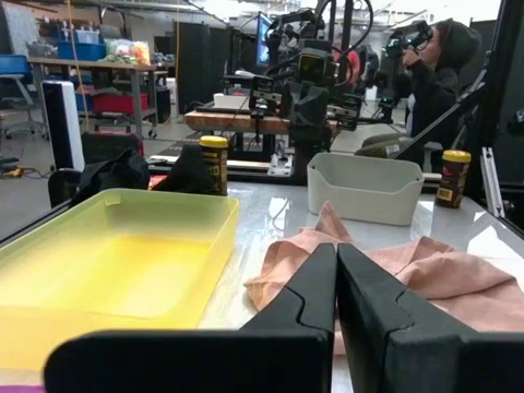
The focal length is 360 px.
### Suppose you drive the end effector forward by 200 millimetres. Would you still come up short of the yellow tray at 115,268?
yes

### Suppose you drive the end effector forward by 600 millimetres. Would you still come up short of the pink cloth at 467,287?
no

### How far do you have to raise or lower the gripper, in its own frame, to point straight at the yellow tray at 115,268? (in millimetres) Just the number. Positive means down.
166

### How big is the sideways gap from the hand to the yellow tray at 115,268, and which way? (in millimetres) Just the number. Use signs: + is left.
241

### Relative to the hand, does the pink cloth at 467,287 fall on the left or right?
right

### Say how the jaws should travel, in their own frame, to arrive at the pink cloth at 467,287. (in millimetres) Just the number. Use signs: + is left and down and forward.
(-178, 181, 256)

